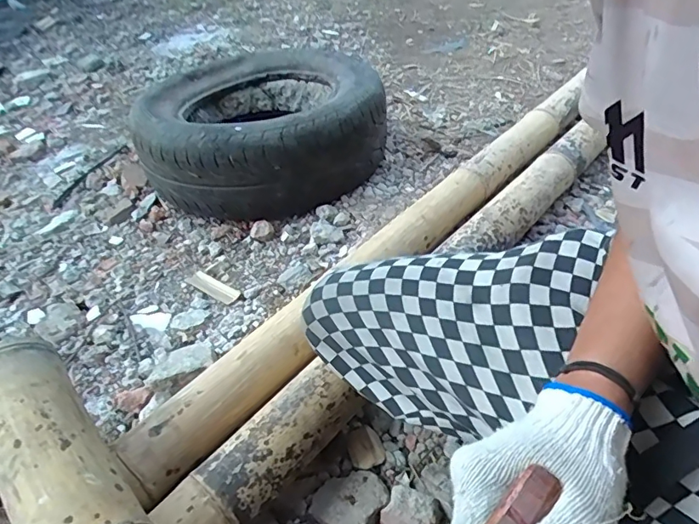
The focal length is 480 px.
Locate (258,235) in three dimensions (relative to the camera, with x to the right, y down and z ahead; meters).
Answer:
(-0.193, -0.056, 1.021)

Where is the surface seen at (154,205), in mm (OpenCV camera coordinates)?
(-459, -133, 1140)

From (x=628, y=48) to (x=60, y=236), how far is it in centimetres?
109.2

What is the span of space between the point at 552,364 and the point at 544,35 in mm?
1945

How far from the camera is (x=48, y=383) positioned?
0.512m

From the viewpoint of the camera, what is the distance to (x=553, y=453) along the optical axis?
279 millimetres

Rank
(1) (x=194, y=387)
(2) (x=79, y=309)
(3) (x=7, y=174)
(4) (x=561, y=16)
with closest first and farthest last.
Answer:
1. (1) (x=194, y=387)
2. (2) (x=79, y=309)
3. (3) (x=7, y=174)
4. (4) (x=561, y=16)

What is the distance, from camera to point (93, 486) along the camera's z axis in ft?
1.439

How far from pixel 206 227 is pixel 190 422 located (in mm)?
558

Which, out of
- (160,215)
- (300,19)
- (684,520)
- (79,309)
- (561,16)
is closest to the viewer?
(684,520)

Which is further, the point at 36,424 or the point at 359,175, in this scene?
the point at 359,175

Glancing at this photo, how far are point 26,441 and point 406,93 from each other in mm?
1478

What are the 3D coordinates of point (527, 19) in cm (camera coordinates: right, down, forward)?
(77.5, -105.2, 210.6)

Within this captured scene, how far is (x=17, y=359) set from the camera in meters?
0.522

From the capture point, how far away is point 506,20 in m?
2.104

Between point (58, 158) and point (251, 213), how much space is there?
2.160ft

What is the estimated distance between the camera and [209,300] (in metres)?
0.901

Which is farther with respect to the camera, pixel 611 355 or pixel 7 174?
pixel 7 174

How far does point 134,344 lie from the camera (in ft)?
2.681

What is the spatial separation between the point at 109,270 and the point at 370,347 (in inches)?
26.57

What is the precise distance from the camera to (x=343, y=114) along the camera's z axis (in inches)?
40.47

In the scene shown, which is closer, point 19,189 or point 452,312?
point 452,312

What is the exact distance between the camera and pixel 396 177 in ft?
3.893
